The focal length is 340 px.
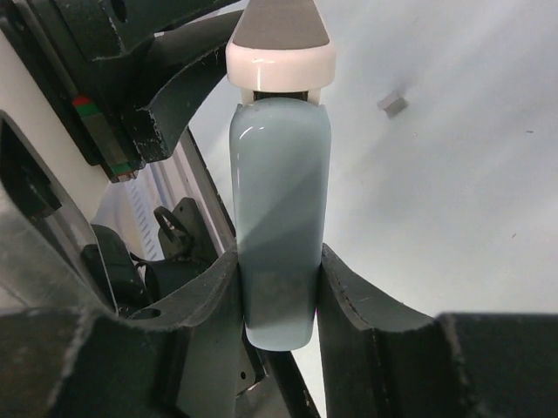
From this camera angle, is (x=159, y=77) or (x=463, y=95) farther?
(x=463, y=95)

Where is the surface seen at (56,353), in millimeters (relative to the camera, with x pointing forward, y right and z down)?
(32, -21, 14)

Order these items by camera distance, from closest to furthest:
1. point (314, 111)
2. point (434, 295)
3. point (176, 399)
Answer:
1. point (176, 399)
2. point (314, 111)
3. point (434, 295)

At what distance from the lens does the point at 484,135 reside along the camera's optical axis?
0.629ft

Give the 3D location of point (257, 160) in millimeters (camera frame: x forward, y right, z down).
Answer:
(96, -7, -13)

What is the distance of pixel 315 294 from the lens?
119 millimetres

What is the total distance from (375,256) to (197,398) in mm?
177

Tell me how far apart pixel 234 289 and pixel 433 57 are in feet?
0.64

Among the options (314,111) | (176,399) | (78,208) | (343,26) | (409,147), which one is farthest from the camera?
(343,26)

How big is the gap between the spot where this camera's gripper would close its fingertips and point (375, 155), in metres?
0.12

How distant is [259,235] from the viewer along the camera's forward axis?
0.11 metres

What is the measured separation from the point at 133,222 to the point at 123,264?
0.708 ft

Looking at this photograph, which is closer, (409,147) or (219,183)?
(409,147)

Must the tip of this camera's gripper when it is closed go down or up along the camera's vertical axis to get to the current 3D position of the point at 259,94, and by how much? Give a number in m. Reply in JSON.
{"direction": "up", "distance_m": 0.048}

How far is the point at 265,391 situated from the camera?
0.903ft

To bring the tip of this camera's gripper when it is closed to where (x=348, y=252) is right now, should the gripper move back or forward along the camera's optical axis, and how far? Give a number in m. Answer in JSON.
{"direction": "forward", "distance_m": 0.093}

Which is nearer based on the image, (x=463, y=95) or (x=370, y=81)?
(x=463, y=95)

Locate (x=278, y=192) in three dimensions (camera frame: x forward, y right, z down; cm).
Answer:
(10.0, -0.1, -0.4)

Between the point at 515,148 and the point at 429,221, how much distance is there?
0.06m

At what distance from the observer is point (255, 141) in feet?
0.31

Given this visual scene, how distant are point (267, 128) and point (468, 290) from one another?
16.0cm

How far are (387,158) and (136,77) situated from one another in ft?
0.53

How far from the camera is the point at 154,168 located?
439mm

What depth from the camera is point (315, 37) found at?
9.1 centimetres

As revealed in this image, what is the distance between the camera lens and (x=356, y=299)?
0.09 metres

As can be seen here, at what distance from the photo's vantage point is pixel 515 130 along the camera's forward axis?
0.18 m

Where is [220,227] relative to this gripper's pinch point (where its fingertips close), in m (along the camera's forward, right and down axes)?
(0.190, -0.059, 0.005)
